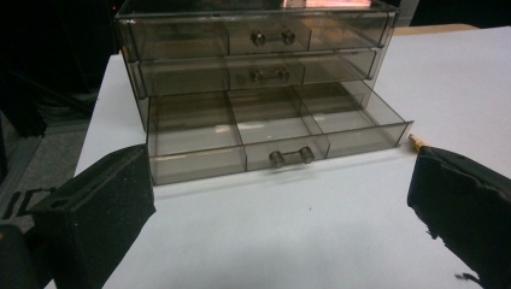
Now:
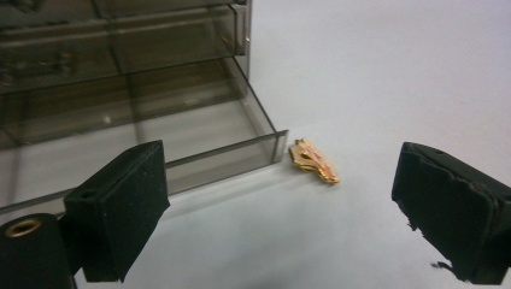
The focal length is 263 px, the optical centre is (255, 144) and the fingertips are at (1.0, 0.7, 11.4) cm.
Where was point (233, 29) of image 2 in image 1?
[370, 63]
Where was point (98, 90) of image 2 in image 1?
[269, 97]
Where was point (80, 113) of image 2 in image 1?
[263, 109]
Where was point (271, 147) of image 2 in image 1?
[400, 132]
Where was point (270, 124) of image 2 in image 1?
[399, 117]
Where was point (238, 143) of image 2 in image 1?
[377, 126]
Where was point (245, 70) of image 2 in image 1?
[371, 87]
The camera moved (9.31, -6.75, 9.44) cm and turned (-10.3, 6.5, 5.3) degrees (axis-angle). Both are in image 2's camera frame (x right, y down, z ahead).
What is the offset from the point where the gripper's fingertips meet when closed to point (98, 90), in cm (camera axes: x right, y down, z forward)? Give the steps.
In image 1: (269, 97)
Lens distortion: small
Without the rotation = (269, 97) rotated by (10.3, -6.5, -5.3) degrees = (232, 46)
Parallax in x = 232 - 98 = 134 px
Pixels from centre = 232 - 255 = -23 px
Depth = (focal length × move right - pixels from centre × move ahead) / parallax = (263 × 9.31 - (-23) × 9.44) / 134 = (2448.53 - (-217.12)) / 134 = 2665.65 / 134 = 19.9 cm
Right of the camera ≈ -12.1 cm
Down from the camera ≈ -4.1 cm
From the fingertips = (right, down, depth) - fingertips = (-12.1, -4.1, 19.9) - (1.0, 0.7, 11.4) = (-13.1, -4.8, 8.5) cm
Between the fingers? no
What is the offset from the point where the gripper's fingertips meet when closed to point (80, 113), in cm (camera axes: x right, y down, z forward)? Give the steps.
In image 1: (263, 109)
Lens distortion: small
Without the rotation = (263, 109) rotated by (10.3, -6.5, -5.3) degrees = (227, 60)
Parallax in x = 227 - 80 = 147 px
Pixels from centre = 227 - 255 = -28 px
Depth = (focal length × move right - pixels from centre × move ahead) / parallax = (263 × 9.31 - (-28) × 9.44) / 147 = (2448.53 - (-264.32)) / 147 = 2712.85 / 147 = 18.5 cm
Right of the camera ≈ -12.5 cm
Down from the camera ≈ -2.2 cm
From the fingertips = (right, down, depth) - fingertips = (-12.5, -2.2, 18.5) - (1.0, 0.7, 11.4) = (-13.5, -2.9, 7.1) cm
Between the fingers? no
